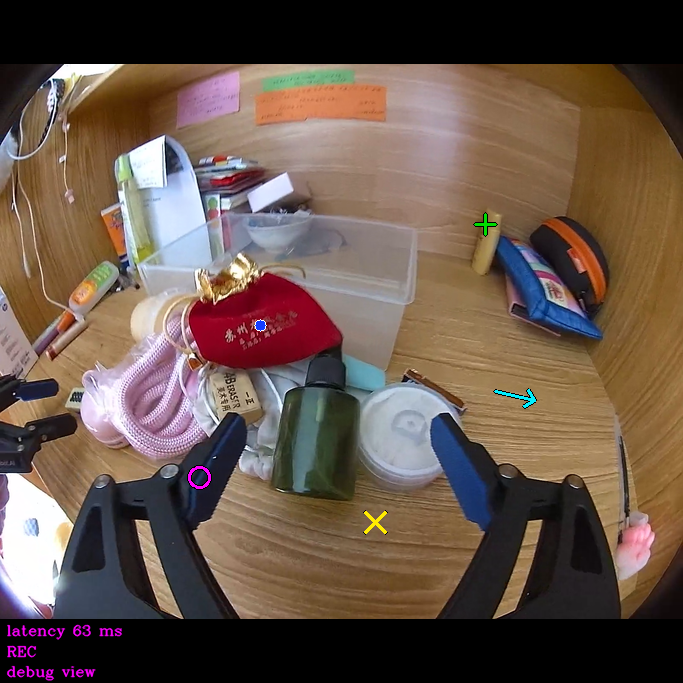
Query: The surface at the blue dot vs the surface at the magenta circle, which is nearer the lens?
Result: the surface at the magenta circle
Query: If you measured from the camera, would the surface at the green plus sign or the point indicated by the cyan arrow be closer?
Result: the point indicated by the cyan arrow
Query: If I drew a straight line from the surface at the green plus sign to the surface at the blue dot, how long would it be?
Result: ~34.3 cm
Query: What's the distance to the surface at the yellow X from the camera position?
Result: ~12.6 cm
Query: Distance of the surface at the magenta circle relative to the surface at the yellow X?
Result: ~10.6 cm
